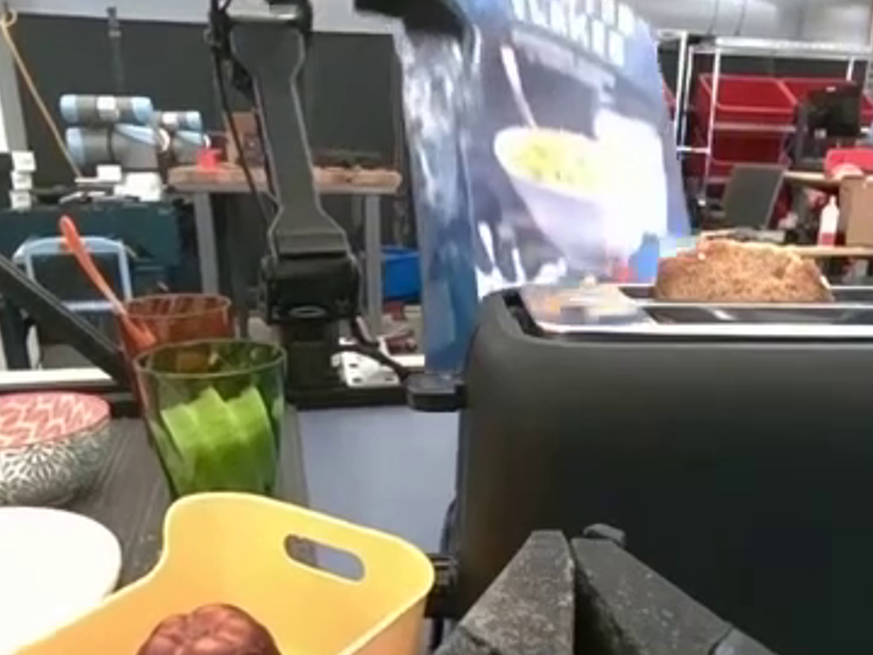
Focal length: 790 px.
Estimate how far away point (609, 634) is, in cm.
7.8
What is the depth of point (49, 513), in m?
0.463
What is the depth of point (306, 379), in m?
0.732
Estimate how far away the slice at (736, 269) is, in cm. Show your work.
Actual size ≈ 7.2 cm
Endpoints: (658, 269), (818, 269)
Size in the image = 818 - 658 = 160 px
Distance = focal length × actual size / size in the image = 790 × 7.2 / 160 = 35.5 cm
